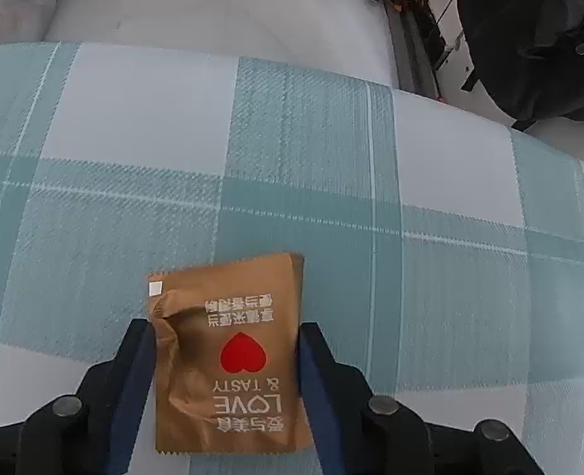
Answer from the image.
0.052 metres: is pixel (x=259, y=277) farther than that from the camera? yes
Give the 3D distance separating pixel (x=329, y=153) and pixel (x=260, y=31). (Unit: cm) It comes to 70.2 centimetres.
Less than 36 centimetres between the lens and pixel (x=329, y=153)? yes
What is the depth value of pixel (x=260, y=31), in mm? Roughly 730 millimetres.
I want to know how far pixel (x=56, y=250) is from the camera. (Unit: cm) The depth is 11.9 centimetres.
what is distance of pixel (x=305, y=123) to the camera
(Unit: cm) About 15.6 centimetres from the camera.
